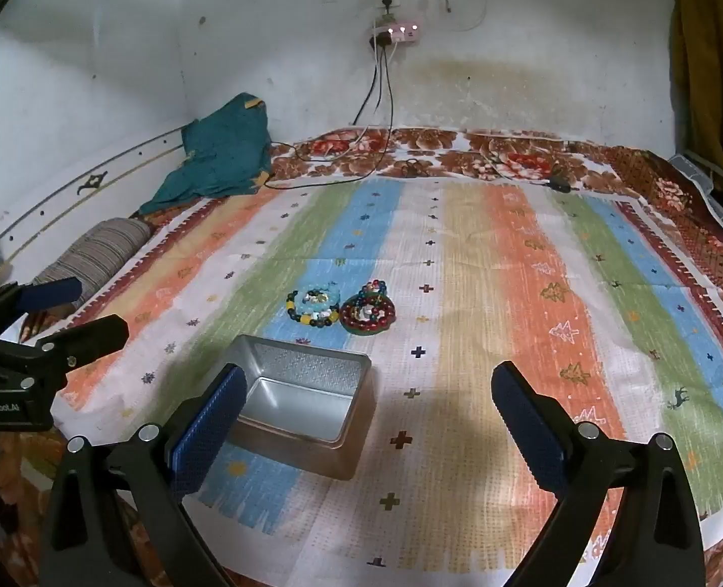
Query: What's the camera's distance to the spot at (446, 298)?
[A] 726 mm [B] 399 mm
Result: B
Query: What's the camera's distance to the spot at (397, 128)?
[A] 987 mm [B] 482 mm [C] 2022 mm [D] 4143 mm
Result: A
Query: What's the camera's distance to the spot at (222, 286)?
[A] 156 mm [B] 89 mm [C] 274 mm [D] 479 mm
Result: D
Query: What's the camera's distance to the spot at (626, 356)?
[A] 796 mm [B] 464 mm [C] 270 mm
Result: C
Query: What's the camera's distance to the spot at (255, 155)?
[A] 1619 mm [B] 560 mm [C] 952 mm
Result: C
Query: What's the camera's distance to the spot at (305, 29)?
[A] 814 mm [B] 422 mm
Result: A
